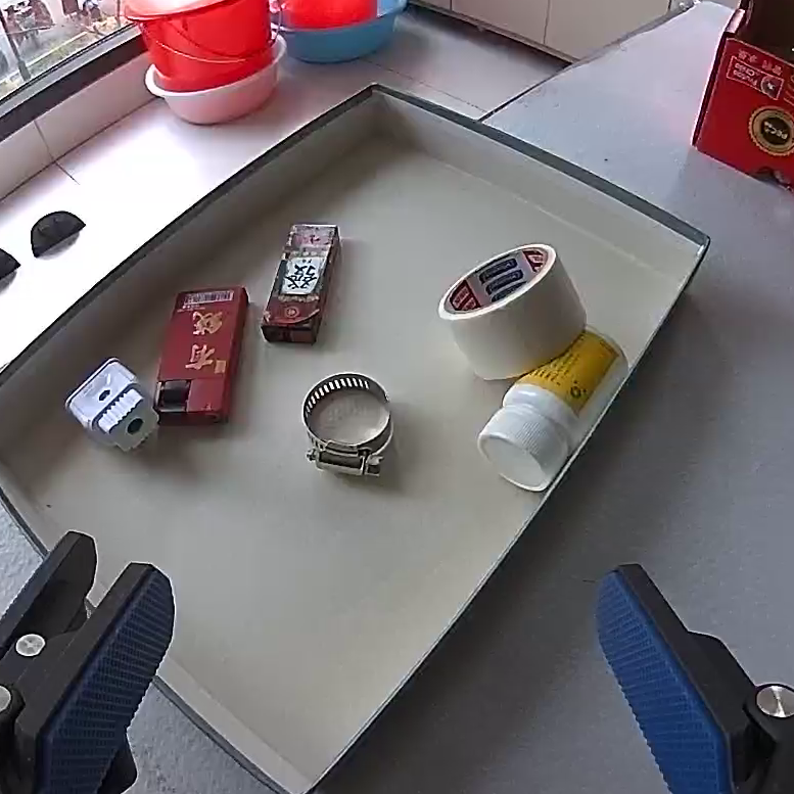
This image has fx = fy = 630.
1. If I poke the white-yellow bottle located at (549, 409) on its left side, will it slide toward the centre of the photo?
No.
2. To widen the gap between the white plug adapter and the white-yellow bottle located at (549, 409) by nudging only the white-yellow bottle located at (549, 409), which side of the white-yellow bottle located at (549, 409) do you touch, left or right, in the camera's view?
Left.
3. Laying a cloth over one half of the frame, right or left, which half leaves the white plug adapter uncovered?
Right.
